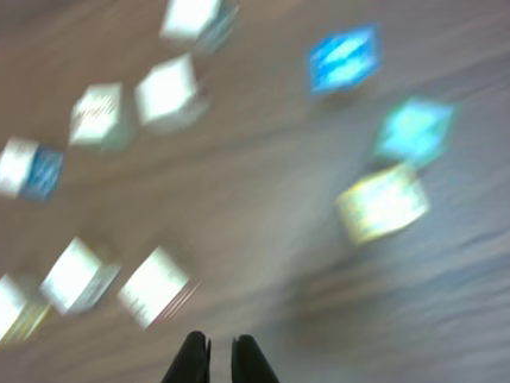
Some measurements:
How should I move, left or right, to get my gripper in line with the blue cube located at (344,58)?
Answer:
Right for the blue cube located at (344,58).
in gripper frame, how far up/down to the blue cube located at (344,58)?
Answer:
Move the gripper 6.0 cm up.
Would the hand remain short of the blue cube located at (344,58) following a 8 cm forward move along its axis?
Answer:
Yes.
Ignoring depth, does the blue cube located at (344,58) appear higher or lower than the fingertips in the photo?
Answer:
In the photo, the blue cube located at (344,58) appears higher than the fingertips.
